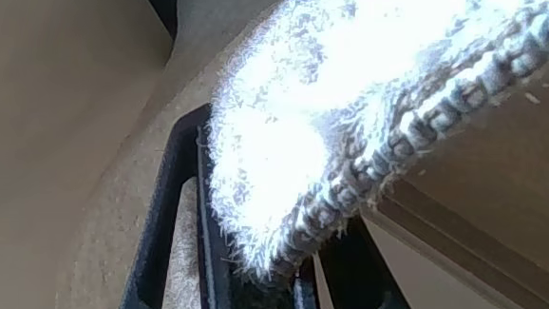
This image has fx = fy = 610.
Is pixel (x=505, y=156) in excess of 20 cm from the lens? Yes
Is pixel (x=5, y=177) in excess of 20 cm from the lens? Yes
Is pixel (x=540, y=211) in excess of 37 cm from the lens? Yes
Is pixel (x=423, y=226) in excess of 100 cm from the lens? No
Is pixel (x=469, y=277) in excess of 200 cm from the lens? No
